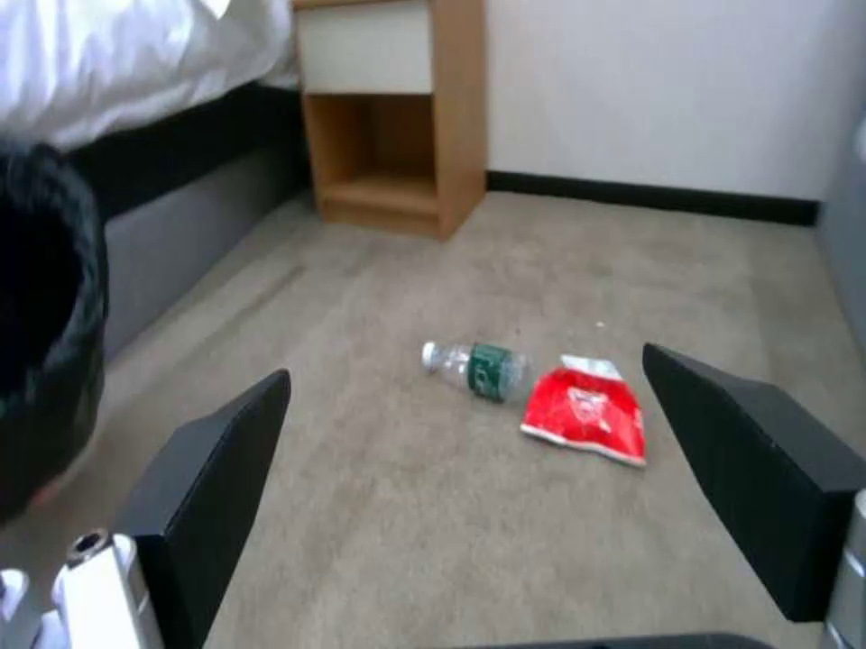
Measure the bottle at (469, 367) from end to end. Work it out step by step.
Physical size ~ 17.8 cm
Edges: (422, 356), (529, 382)
Size in the image = sqrt((529 - 422)**2 + (382 - 356)**2) = 110 px
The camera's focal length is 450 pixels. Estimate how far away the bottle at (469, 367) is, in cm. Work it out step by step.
Distance from the camera = focal length * physical size / size in the image = 450 * 17.8 / 110 = 72.8 cm
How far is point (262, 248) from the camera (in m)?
1.18
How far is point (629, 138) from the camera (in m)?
1.15
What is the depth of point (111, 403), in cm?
76.7
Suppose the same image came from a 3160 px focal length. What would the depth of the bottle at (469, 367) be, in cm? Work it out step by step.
Distance from the camera = focal length * physical size / size in the image = 3160 * 17.8 / 110 = 511.3 cm
